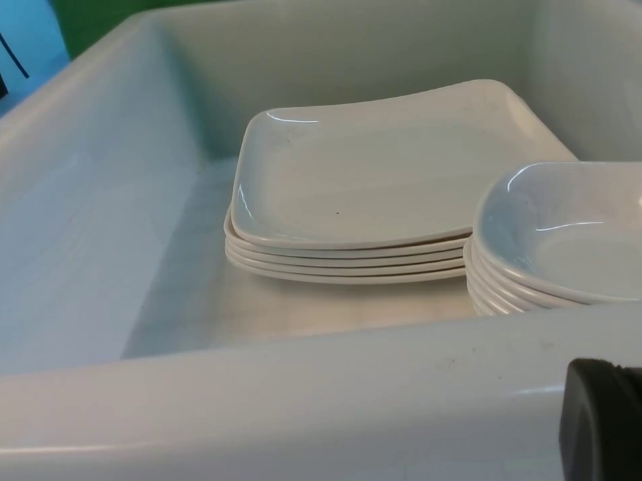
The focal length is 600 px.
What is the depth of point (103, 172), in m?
0.38
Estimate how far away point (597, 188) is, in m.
0.32
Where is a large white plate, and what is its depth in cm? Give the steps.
Pixel: (364, 176)
Opposite edges: (233, 192), (563, 144)
Apparent size = sqrt((563 - 233)**2 + (192 - 144)**2) = 333 px
True size ~ 23.3 cm
Distance = focal length * true size / apparent size = 600 * 23.3 / 333 = 42.0 cm
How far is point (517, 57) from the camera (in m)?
0.56
